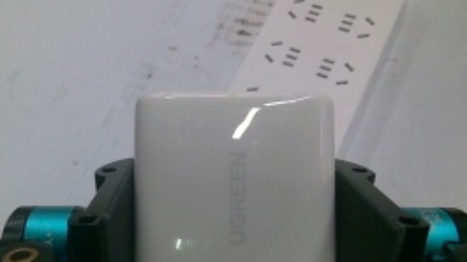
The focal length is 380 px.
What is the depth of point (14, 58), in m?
0.348
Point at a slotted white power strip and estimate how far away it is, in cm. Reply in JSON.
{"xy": [316, 53], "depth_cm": 27.0}
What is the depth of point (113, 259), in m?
0.081
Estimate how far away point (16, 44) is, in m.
0.353
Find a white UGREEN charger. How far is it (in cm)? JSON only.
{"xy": [235, 231], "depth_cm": 9.4}
